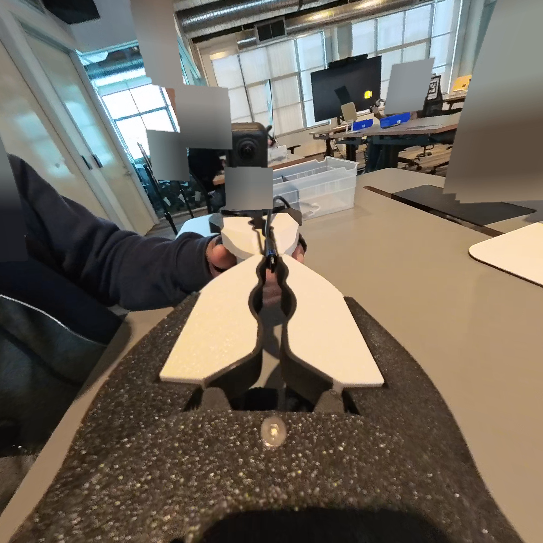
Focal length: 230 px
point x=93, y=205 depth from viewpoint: 2.70 metres
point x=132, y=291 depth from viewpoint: 0.35 metres
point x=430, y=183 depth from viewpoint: 0.59 metres
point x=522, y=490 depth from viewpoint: 0.13 metres
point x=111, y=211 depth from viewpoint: 2.92 metres
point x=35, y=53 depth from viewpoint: 2.39 metres
